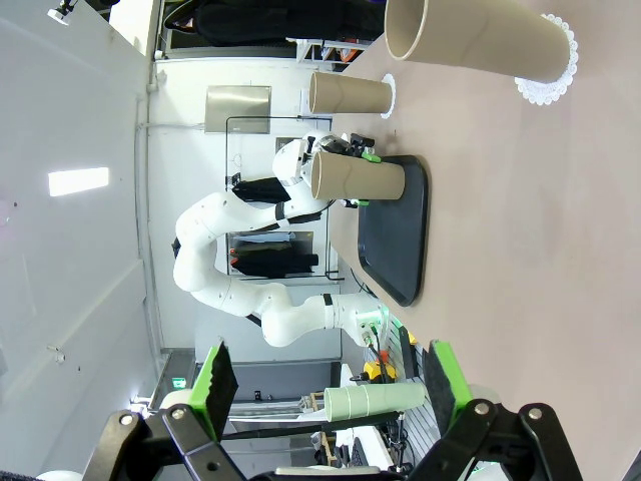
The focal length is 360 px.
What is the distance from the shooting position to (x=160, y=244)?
13.686ft

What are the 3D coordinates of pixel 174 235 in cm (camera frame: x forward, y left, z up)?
(419.3, 181.0, 18.7)

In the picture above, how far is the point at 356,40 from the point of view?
107.87 inches

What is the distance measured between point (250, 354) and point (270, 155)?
8.951ft

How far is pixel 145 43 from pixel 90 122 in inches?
59.19

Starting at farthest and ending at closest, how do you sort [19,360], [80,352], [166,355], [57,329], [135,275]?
[166,355], [135,275], [80,352], [57,329], [19,360]

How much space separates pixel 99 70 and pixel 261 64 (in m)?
2.121

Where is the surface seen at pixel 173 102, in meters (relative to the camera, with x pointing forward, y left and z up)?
(3.860, 1.790, 1.792)

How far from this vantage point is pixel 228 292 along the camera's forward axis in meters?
1.051

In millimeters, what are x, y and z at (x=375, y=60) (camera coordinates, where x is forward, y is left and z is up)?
(752, -123, 442)

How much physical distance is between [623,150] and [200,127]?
4.397 m

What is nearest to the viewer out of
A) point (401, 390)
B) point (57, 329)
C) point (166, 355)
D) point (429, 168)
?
point (429, 168)

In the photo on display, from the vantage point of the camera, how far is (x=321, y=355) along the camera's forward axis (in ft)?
17.020

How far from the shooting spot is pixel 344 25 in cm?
205.4

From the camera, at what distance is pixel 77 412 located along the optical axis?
207.5cm

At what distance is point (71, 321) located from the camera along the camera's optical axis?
2.218m

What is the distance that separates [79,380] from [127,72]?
2942mm

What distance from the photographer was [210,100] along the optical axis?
3.959 meters

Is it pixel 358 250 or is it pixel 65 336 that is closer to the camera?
pixel 358 250

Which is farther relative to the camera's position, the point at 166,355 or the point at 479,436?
the point at 166,355

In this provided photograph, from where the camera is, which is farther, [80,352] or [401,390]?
[80,352]

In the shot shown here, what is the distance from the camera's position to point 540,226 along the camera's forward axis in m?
0.312

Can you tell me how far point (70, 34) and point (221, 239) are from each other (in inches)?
113.90
